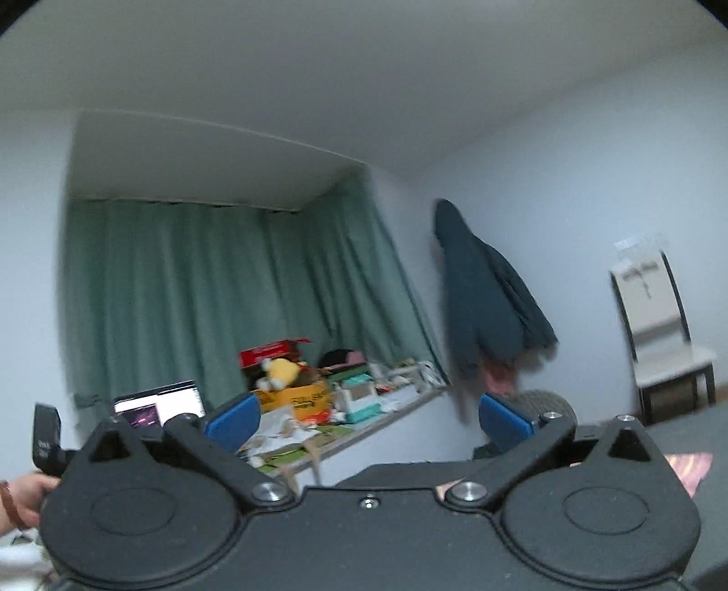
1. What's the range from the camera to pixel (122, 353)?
approx. 1.17 m
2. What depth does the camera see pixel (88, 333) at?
approx. 1.07 m
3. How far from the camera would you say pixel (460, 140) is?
approx. 1.93 m
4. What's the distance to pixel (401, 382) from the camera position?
approx. 1.74 m
